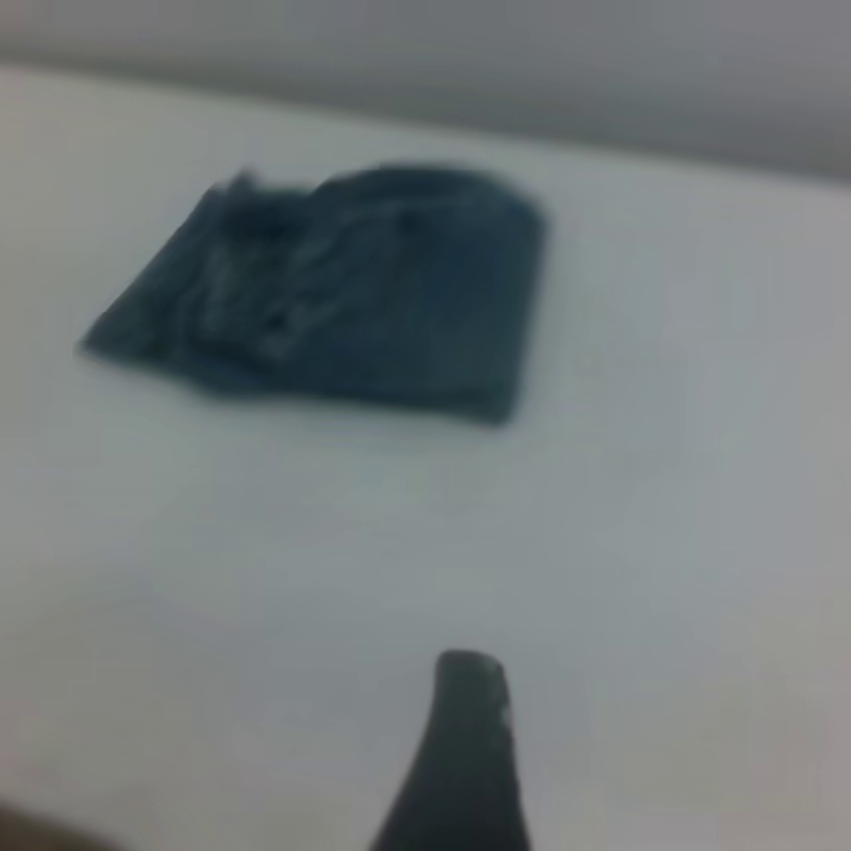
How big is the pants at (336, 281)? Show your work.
Actual span ≈ 26.4 cm
Edges: (151, 261), (532, 302)
Span in pixels = √((532 − 151)² + (302 − 261)²) = 383 px
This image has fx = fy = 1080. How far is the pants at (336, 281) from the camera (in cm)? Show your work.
Distance = focal length × actual span / span in pixels = 1080 × 26.4 / 383 = 74.4 cm
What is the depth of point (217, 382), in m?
0.681
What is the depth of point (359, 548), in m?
0.614
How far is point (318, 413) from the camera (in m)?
0.680
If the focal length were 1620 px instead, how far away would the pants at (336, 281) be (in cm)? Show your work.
Distance = focal length × actual span / span in pixels = 1620 × 26.4 / 383 = 111.7 cm
